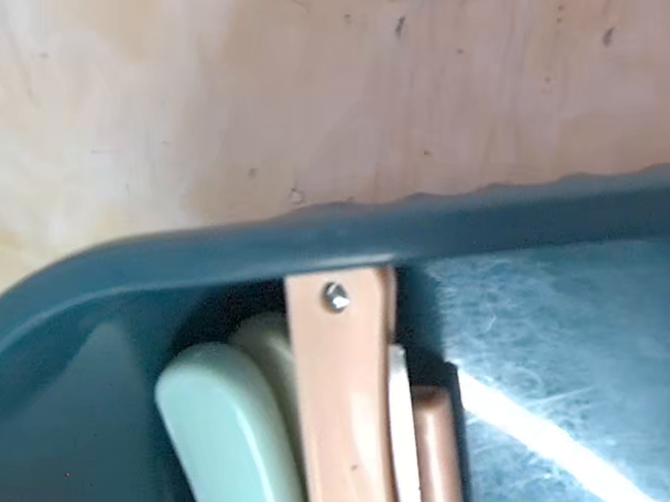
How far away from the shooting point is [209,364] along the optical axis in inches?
5.72

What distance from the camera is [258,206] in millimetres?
161

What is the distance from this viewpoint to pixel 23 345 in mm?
115

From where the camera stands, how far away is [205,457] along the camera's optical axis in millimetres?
151

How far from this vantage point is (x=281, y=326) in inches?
5.81

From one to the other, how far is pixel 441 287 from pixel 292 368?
3.3 centimetres

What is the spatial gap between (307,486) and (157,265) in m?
0.060

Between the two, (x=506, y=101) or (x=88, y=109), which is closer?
(x=506, y=101)

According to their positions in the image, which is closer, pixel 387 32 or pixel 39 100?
pixel 387 32

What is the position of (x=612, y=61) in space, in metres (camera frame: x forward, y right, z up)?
(0.123, 0.053, 0.034)

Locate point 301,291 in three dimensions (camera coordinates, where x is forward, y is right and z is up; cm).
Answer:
(13.3, -0.5, -0.6)

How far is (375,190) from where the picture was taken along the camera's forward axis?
14.9cm

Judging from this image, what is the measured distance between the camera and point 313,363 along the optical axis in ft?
0.443

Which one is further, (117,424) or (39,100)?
(39,100)

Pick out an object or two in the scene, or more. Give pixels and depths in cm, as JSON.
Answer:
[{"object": "green fruit knife", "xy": [242, 459], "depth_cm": 14.7}, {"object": "pink fruit knife", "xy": [348, 415], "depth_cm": 13.6}]

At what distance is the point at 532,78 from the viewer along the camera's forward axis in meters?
0.130

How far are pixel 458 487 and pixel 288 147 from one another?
0.077m

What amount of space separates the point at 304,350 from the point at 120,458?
3.9 cm
